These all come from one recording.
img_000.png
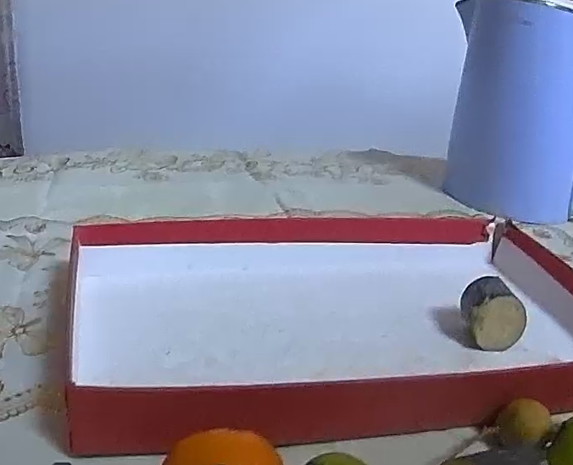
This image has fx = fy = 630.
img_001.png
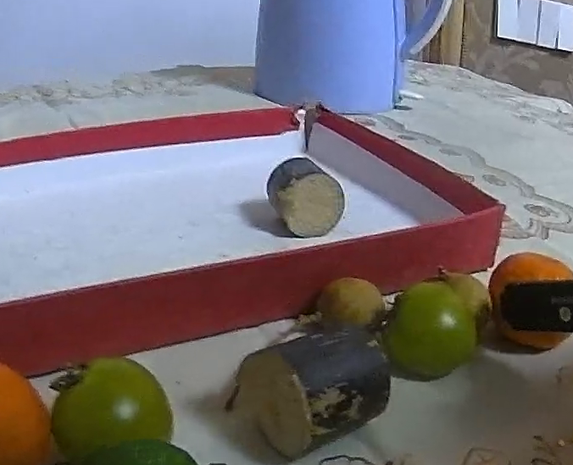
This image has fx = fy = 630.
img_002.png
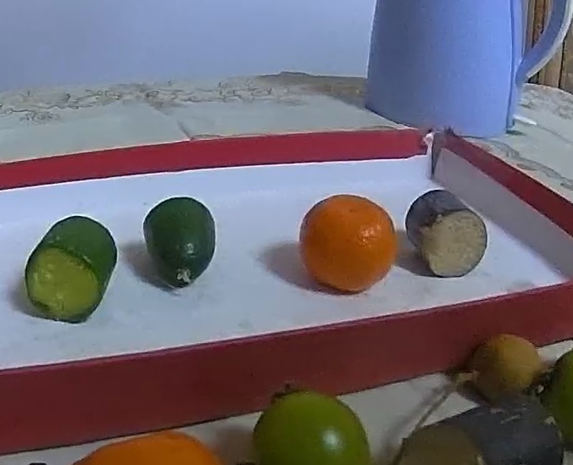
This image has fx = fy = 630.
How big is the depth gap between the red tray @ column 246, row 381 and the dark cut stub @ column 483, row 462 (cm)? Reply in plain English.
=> How much farther the red tray @ column 246, row 381 is than the dark cut stub @ column 483, row 462 from the camera: 4.0 cm.
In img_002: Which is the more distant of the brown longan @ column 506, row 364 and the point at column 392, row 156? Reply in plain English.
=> Of the brown longan @ column 506, row 364 and the point at column 392, row 156, the one with the larger depth is the point at column 392, row 156.
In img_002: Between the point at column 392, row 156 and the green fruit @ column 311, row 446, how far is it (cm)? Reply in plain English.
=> The point at column 392, row 156 lies at a distance from the green fruit @ column 311, row 446 of about 28.7 cm.
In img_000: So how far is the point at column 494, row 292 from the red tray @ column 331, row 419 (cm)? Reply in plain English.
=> The estimated distance from the red tray @ column 331, row 419 to the point at column 494, row 292 is 14.9 cm.
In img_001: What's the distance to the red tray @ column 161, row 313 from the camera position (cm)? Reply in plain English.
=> The red tray @ column 161, row 313 sits 21.9 cm from the camera.
